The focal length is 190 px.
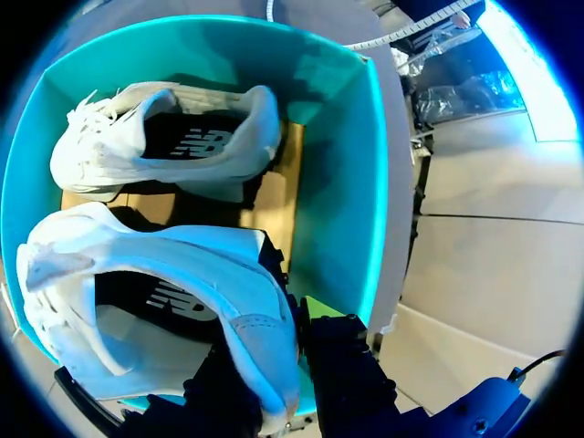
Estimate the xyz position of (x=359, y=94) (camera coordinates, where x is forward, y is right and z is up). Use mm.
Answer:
(123, 55, 104)

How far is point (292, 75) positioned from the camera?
0.141 metres

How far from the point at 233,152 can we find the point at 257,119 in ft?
0.086

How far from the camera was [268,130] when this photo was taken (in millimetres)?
110

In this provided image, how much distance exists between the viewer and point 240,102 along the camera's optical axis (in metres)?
0.121

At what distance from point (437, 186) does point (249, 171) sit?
1.610m

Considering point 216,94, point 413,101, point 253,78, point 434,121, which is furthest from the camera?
point 413,101

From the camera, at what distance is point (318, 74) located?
13.5 cm

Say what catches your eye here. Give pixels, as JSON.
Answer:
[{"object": "shoe", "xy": [165, 275]}]

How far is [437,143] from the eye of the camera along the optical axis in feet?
4.215

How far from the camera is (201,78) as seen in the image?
0.140 m

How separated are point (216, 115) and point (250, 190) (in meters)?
0.091

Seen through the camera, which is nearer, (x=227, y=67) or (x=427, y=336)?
(x=227, y=67)

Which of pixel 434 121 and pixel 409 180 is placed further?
pixel 434 121

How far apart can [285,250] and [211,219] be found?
94mm

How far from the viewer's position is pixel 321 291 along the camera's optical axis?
0.159 m

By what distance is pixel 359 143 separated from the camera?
0.126 meters

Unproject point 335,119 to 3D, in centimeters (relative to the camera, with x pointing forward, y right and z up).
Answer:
(16.0, 4.2, 9.8)
